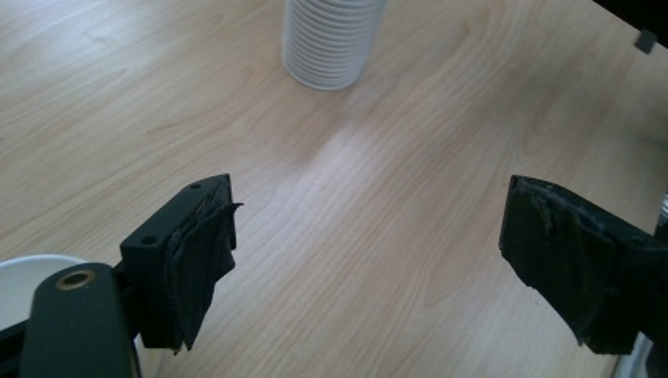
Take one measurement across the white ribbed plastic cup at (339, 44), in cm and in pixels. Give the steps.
Physical span ~ 7.1 cm
Edge pixels: (282, 44), (371, 44)
Span in the image = 371 - 282 = 89 px
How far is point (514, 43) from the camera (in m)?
0.372
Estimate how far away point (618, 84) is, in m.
0.378
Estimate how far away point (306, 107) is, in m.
0.279
